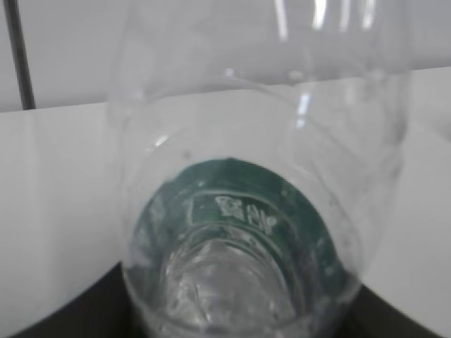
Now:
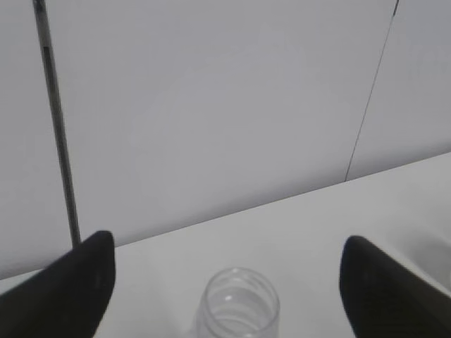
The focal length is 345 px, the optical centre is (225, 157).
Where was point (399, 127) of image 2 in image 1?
[432, 21]
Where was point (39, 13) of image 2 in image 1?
out of view
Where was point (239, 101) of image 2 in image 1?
out of view
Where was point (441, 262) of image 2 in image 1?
out of view
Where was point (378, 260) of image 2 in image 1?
on the gripper
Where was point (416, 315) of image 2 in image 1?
on the gripper
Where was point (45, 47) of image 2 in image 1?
out of view
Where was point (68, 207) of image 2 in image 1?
[12, 21]
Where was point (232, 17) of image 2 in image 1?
out of view
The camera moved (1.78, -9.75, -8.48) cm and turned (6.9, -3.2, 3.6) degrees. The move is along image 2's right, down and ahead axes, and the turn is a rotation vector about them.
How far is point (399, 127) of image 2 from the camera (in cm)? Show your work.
Match in image 1: (432, 21)
Lens distortion: small
Corrected for the turn = (432, 21) rotated by (-6.9, 3.2, -3.6) degrees = (442, 50)
Shift in y = 50 - 127 = -77 px
Pixels from centre = 50 - 157 = -107 px
Depth = (focal length * move down - pixels from centre * move ahead) / shift = (345 * (-9.75) - (-107) * (-8.48)) / (-77) = (-3363.75 - 907.36) / (-77) = -4271.11 / (-77) = 55.5 cm
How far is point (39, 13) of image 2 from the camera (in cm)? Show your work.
Match in image 1: out of view, so can't triangulate
Estimated depth: about 23.8 cm
